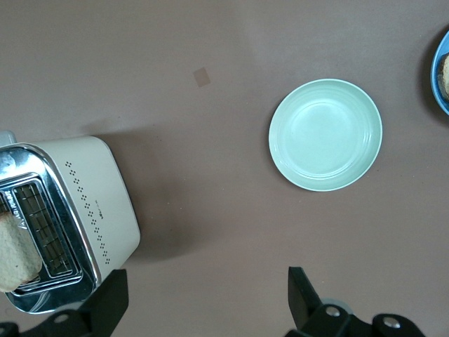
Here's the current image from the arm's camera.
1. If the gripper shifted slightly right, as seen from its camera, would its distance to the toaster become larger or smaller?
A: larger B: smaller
A
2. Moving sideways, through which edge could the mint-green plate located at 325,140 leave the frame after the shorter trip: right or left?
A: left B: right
B
